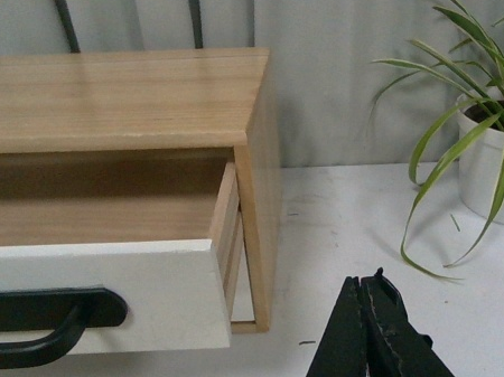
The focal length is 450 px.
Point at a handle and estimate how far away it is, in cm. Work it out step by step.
Position in the image: (89, 308)
Edges: (34, 290), (38, 365)
Size in the image = √((38 − 34)² + (365 − 290)²) = 75 px
Real size ≈ 3.9 cm
Distance = focal length × real size ÷ size in the image = 450 × 3.9 ÷ 75 = 23.4 cm
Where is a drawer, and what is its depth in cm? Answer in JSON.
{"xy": [143, 225], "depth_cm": 36.6}
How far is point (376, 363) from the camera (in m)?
0.081
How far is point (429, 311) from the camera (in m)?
0.451
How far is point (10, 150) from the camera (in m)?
0.324
